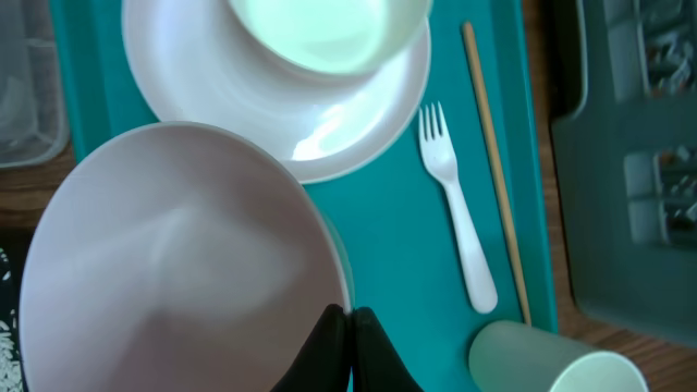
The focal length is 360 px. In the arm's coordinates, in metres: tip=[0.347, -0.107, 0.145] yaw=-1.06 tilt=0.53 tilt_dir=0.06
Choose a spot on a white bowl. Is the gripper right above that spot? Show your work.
White bowl: pixel (185, 278)
Where the gripper would land: (294, 249)
Error right in the image ~ -0.058 m
Error up in the image ~ -0.004 m
Image right, in the arm's axes = (cos(yaw), sin(yaw)) = (cos(-1.06), sin(-1.06)) = (0.489, -0.872)
Image up, in the arm's axes = (-sin(yaw), cos(yaw)) = (0.872, 0.489)
Move = error right * image right + error up * image up = -0.058 * (0.489, -0.872) + (-0.004) * (0.872, 0.489) = (-0.032, 0.049) m
Target = tip + move = (0.347, -0.107) + (-0.032, 0.049) = (0.315, -0.058) m
Length of the move = sqrt((-0.032)**2 + 0.049**2) = 0.059 m
Lined up (within 0.02 m)? 0.059 >= 0.02, so no
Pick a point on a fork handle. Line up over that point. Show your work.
Fork handle: pixel (482, 294)
Where the gripper would land: (294, 249)
Error right in the image ~ 0.139 m
Error up in the image ~ -0.037 m
Image right, in the arm's axes = (cos(yaw), sin(yaw)) = (cos(-1.06), sin(-1.06)) = (0.489, -0.872)
Image up, in the arm's axes = (-sin(yaw), cos(yaw)) = (0.872, 0.489)
Move = error right * image right + error up * image up = 0.139 * (0.489, -0.872) + (-0.037) * (0.872, 0.489) = (0.036, -0.139) m
Target = tip + move = (0.347, -0.107) + (0.036, -0.139) = (0.383, -0.246) m
Length of the move = sqrt(0.036**2 + (-0.139)**2) = 0.144 m
Lined up before the move (within 0.02 m)? 0.144 >= 0.02, so no
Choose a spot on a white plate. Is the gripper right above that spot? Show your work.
White plate: pixel (325, 123)
Where the gripper would land: (294, 249)
Error right in the image ~ 0.019 m
Error up in the image ~ 0.085 m
Image right, in the arm's axes = (cos(yaw), sin(yaw)) = (cos(-1.06), sin(-1.06)) = (0.489, -0.872)
Image up, in the arm's axes = (-sin(yaw), cos(yaw)) = (0.872, 0.489)
Move = error right * image right + error up * image up = 0.019 * (0.489, -0.872) + 0.085 * (0.872, 0.489) = (0.083, 0.025) m
Target = tip + move = (0.347, -0.107) + (0.083, 0.025) = (0.430, -0.082) m
Length of the move = sqrt(0.083**2 + 0.025**2) = 0.087 m
Lined up (within 0.02 m)? 0.087 >= 0.02, so no
